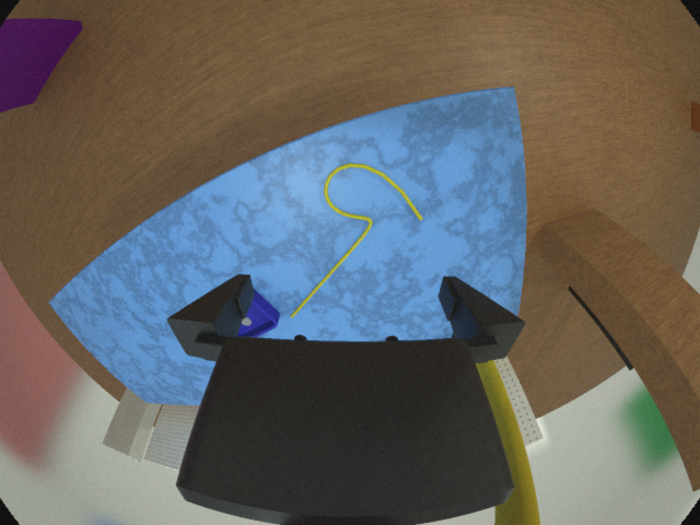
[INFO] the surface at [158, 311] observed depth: 19.1 in
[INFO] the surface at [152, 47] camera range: 25.4 in
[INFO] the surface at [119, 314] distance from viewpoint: 19.5 in
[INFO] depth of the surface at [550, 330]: 67.3 in
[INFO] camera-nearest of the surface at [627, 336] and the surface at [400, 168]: the surface at [400, 168]
